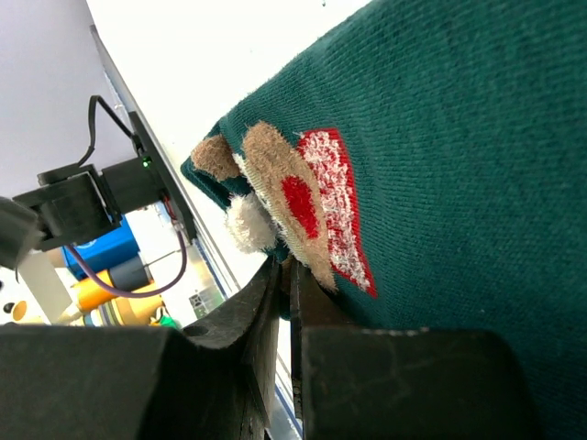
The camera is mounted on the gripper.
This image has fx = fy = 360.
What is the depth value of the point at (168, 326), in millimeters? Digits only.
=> 34
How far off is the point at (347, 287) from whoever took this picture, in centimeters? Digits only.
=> 10.2
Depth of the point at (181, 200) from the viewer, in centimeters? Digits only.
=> 41.3
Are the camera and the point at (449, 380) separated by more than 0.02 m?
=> yes
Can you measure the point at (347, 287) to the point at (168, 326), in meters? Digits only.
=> 0.073
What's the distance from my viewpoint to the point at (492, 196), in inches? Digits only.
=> 2.0
